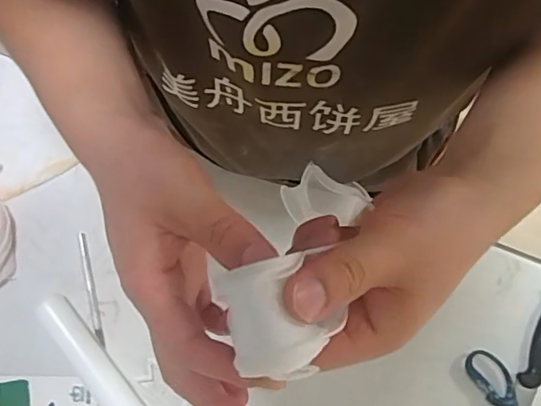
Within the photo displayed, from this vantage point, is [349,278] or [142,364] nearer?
[349,278]

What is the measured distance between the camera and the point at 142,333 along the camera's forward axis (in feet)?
2.04

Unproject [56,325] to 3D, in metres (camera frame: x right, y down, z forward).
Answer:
(-0.249, 0.141, 0.591)

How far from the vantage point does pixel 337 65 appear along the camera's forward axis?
30.3 cm

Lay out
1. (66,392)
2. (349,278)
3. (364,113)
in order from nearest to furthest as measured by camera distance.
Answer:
1. (349,278)
2. (364,113)
3. (66,392)

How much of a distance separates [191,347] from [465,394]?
1.541ft

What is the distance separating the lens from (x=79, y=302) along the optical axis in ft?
2.00

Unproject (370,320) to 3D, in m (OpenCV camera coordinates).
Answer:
(0.047, 0.056, 0.248)

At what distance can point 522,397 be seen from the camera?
602mm

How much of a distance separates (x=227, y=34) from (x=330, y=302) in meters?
0.16

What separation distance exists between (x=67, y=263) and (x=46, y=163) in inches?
5.30

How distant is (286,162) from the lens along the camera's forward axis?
42.7 centimetres

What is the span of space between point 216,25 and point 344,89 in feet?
0.29

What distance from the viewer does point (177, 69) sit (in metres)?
0.34

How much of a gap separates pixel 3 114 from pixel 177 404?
1.400 ft

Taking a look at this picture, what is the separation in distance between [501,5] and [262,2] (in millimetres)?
118

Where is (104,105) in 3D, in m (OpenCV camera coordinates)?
(-0.093, -0.055, 0.286)

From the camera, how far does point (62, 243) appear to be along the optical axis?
61.6 cm

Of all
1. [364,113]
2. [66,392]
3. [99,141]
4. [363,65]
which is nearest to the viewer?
[99,141]

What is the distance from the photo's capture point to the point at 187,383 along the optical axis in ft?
0.89

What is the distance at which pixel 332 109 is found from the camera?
0.34m

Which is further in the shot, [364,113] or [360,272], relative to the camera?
[364,113]

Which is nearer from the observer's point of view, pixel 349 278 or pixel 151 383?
pixel 349 278
